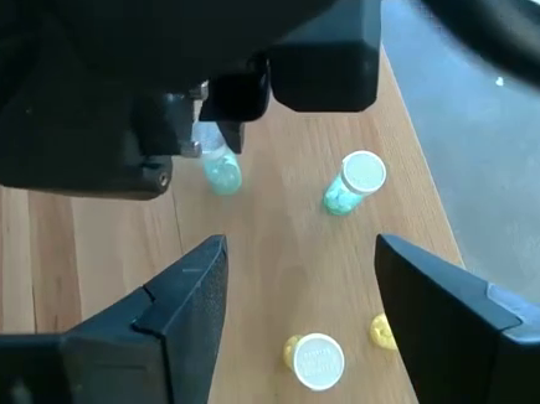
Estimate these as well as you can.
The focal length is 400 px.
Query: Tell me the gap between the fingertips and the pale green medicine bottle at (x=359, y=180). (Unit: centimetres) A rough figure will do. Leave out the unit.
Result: 14
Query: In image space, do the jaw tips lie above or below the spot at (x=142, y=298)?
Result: above
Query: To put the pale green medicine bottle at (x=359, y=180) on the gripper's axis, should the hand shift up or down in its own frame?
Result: down
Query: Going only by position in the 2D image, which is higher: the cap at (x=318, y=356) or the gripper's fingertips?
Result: the gripper's fingertips
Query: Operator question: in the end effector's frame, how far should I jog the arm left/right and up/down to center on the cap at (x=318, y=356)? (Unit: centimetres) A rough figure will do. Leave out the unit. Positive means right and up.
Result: 1, -10
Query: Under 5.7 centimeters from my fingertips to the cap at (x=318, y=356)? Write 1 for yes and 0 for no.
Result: 0
